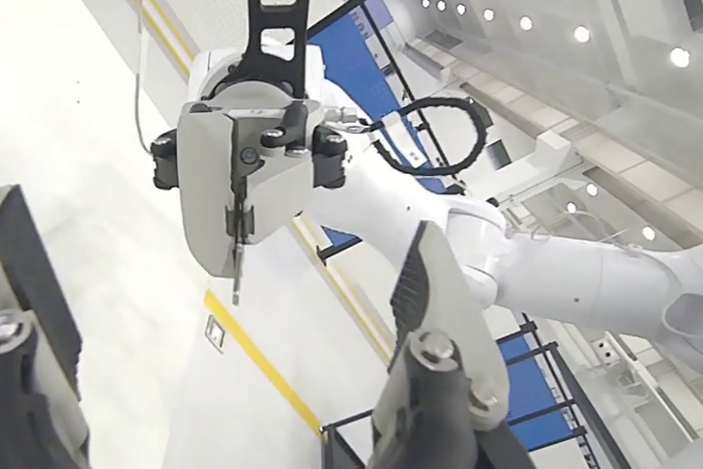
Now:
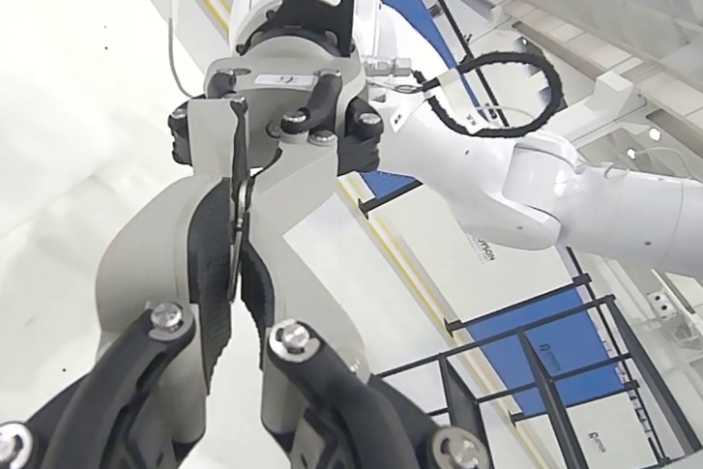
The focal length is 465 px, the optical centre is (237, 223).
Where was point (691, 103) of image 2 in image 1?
[624, 162]
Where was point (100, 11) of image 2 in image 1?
[73, 67]
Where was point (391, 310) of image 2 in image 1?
[349, 357]
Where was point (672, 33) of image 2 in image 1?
[605, 97]
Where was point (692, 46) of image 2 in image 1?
[624, 109]
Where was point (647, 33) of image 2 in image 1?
[582, 96]
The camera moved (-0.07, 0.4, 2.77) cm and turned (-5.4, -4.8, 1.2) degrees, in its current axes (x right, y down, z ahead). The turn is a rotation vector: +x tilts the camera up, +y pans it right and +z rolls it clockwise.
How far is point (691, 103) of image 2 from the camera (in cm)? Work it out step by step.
Match in image 1: (624, 162)
Lens distortion: too large to triangulate
Estimated depth: about 500.0 cm
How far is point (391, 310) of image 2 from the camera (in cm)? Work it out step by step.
Match in image 1: (349, 357)
Lens distortion: small
With the camera's turn undone = (349, 357) rotated by (5.4, 4.8, -1.2) degrees = (391, 310)
Parallax in x = 391 - 391 = 0 px, too small to triangulate
Estimated depth: about 385.0 cm
